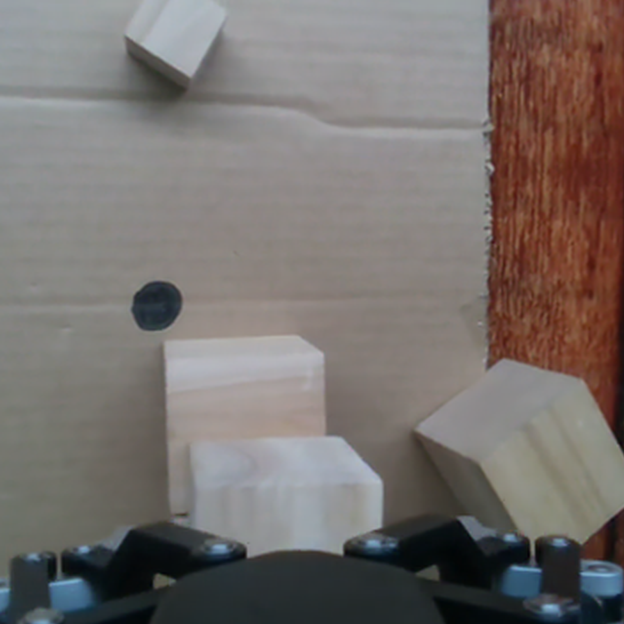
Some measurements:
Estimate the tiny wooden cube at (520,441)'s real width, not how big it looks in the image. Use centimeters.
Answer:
~8 centimeters
